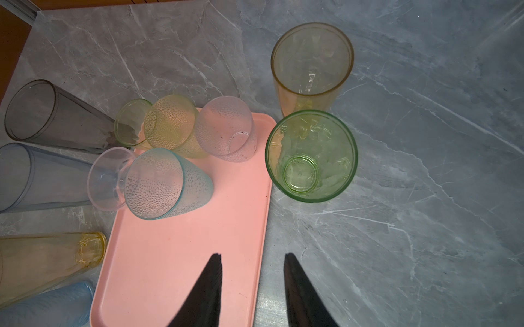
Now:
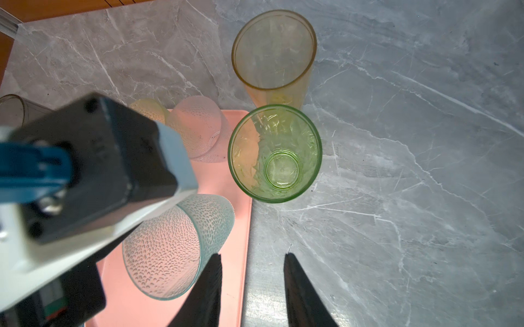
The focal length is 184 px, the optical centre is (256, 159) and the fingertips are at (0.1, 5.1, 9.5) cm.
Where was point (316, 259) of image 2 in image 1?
[330, 263]
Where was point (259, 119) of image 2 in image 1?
[293, 122]
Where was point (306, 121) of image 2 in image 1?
[342, 128]
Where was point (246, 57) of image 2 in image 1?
[283, 63]
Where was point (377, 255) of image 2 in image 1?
[389, 262]
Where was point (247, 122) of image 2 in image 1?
[283, 123]
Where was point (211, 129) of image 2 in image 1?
[232, 130]
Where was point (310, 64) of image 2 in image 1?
[347, 75]
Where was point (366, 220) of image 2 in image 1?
[380, 228]
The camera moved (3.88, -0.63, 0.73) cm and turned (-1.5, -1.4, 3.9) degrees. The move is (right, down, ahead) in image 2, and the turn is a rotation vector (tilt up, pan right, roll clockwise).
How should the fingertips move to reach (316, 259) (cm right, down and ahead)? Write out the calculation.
In image 1: (330, 263)
Lens distortion: small
Corrected for the turn = (330, 263) rotated by (1.5, 1.4, -3.9) degrees = (341, 252)
Shift in x = 341 - 316 = 25 px
Pixels from centre = 341 - 256 = 85 px
Depth = (focal length · move right - pixels from centre · move ahead) / shift = (184 · 3.88 - 85 · 0.73) / 25 = (713.92 - 62.05) / 25 = 651.87 / 25 = 26.1 cm
Right of the camera ≈ 8.6 cm
Down from the camera ≈ 13.3 cm
Offset = (right, down, depth) - fingertips = (8.6, 13.3, 26.1) - (0.1, 5.1, 9.5) = (8.5, 8.2, 16.6) cm
Between the fingers? no
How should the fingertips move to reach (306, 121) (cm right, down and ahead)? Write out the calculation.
In image 1: (342, 128)
Lens distortion: small
Corrected for the turn = (342, 128) rotated by (1.5, 1.4, -3.9) degrees = (345, 117)
Shift in x = 345 - 306 = 39 px
Pixels from centre = 345 - 256 = 89 px
Depth = (focal length · move right - pixels from centre · move ahead) / shift = (184 · 3.88 - 89 · 0.73) / 39 = (713.92 - 64.97) / 39 = 648.95 / 39 = 16.6 cm
Right of the camera ≈ 4.5 cm
Down from the camera ≈ -3.2 cm
Offset = (right, down, depth) - fingertips = (4.5, -3.2, 16.6) - (0.1, 5.1, 9.5) = (4.4, -8.3, 7.1) cm
Between the fingers? no
